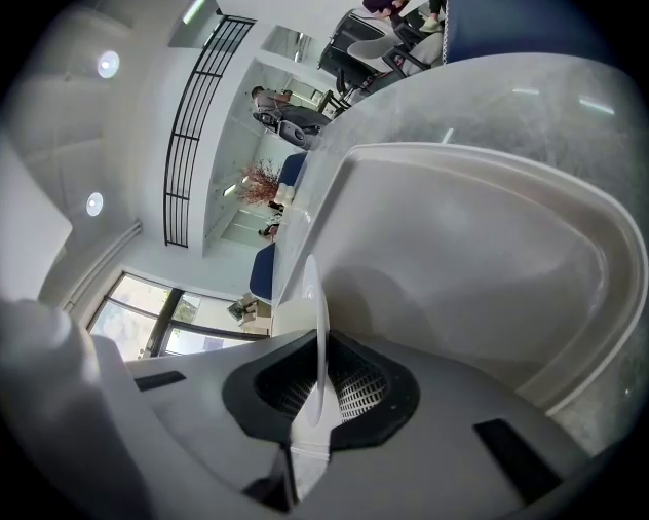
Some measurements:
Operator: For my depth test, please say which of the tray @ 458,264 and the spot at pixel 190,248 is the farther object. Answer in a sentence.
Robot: Out of the tray @ 458,264 and the spot at pixel 190,248, the one further from the camera is the spot at pixel 190,248.
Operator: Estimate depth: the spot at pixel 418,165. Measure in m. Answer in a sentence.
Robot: The distance between the lens and the spot at pixel 418,165 is 0.104 m.
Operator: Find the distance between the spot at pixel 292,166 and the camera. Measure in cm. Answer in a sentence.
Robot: Seen from the camera, the spot at pixel 292,166 lies at a depth of 87.6 cm.
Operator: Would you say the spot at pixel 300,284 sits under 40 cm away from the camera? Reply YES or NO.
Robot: YES
